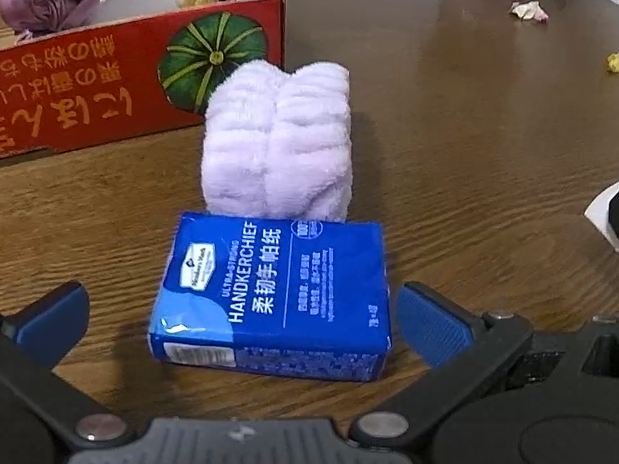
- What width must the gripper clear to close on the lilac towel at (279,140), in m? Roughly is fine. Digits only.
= 0.05
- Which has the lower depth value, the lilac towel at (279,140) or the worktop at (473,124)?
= lilac towel
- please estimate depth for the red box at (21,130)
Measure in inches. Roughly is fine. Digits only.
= 9
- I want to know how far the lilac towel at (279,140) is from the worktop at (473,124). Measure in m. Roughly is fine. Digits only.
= 0.15
